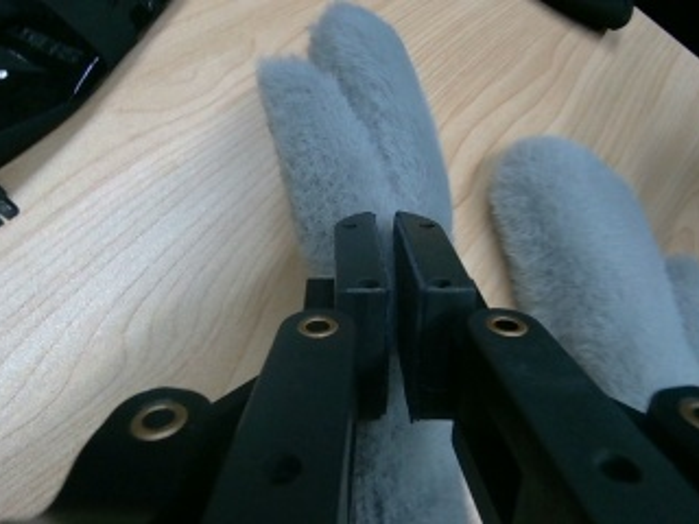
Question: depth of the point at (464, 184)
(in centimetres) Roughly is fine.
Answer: 23 cm, roughly.

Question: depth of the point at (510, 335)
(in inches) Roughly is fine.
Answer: 3 in.

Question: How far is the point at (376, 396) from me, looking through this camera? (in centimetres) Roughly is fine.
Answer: I'd say 9 cm.

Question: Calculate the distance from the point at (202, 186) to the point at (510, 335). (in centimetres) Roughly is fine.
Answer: Around 15 cm, point to point.

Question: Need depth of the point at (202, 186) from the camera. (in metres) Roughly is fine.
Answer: Approximately 0.19 m.

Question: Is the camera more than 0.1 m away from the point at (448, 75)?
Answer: Yes.

